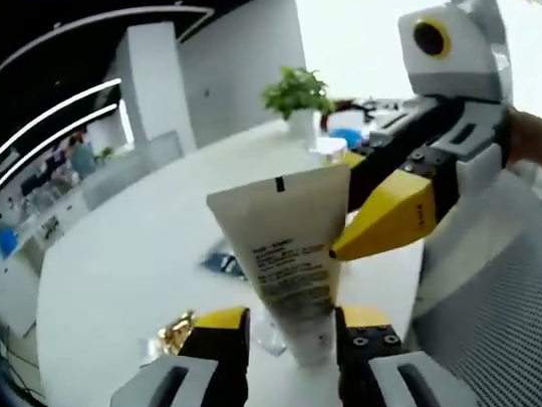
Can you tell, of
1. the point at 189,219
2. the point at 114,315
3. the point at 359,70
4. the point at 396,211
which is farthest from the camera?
the point at 359,70

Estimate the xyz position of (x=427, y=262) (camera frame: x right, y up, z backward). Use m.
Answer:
(0.229, -0.084, -0.244)

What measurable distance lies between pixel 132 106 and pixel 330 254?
291.3 centimetres

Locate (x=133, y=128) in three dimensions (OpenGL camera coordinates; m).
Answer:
(-1.807, 1.009, -2.255)

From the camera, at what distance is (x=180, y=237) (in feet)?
1.345

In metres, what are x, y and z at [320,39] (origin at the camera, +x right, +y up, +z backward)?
(0.484, 1.759, -1.735)

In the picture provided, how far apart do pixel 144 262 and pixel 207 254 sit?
14.9cm

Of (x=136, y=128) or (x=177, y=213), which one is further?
(x=136, y=128)

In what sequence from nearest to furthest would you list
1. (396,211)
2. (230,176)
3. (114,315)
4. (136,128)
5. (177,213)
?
(396,211) → (114,315) → (177,213) → (230,176) → (136,128)

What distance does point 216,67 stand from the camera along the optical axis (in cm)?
249.5

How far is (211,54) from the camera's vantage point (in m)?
2.412

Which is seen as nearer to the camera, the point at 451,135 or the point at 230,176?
the point at 451,135

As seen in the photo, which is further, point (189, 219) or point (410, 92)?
point (410, 92)

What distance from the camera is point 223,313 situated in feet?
0.313

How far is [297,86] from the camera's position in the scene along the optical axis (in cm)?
89.8

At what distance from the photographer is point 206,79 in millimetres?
2675

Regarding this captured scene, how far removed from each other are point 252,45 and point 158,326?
2.825 meters

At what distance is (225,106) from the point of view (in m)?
2.755

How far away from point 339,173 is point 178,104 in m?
2.921

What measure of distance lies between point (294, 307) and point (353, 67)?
2.343 m

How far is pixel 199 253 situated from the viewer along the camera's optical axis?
0.354 metres

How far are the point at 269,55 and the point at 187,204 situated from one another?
234.3 centimetres

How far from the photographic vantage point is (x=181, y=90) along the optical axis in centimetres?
234.4
